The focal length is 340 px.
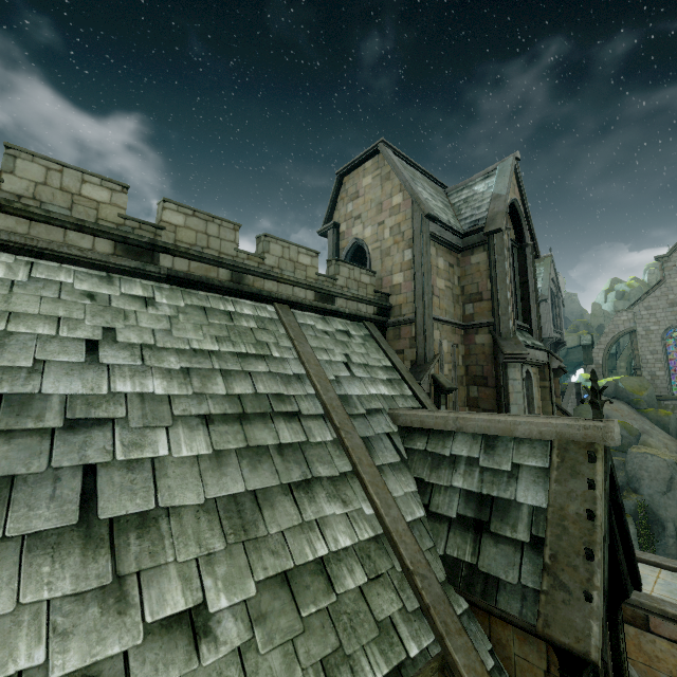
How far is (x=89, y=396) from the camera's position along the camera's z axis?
5645 mm

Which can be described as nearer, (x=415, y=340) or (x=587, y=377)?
(x=415, y=340)

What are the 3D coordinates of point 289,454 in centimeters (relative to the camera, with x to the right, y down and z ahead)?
(-100, 235, 688)

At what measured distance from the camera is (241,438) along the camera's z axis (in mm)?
6566

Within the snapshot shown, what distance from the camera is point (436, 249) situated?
563 inches

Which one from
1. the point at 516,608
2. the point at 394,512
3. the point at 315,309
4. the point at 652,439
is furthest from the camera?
the point at 652,439

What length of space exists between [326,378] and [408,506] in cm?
371

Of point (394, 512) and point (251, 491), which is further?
point (394, 512)

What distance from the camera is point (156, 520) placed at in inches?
189

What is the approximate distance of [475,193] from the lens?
16531 mm

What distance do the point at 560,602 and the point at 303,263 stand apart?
10447 millimetres

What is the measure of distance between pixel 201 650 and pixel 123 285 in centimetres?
730

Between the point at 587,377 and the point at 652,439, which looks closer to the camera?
the point at 652,439

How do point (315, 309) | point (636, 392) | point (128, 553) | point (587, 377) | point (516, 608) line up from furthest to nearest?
point (587, 377) → point (636, 392) → point (315, 309) → point (516, 608) → point (128, 553)

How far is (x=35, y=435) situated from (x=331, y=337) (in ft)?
25.9

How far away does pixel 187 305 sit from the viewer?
876 centimetres

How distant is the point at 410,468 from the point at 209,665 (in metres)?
5.65

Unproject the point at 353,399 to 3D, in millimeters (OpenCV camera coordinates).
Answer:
(429, 1700, 9461)

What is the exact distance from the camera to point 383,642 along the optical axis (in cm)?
516

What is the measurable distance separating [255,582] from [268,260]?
855 centimetres

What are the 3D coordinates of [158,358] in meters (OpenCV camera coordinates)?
(-3.71, 0.40, 6.97)

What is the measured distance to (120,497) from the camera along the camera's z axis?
15.7ft

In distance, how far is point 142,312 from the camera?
7711mm
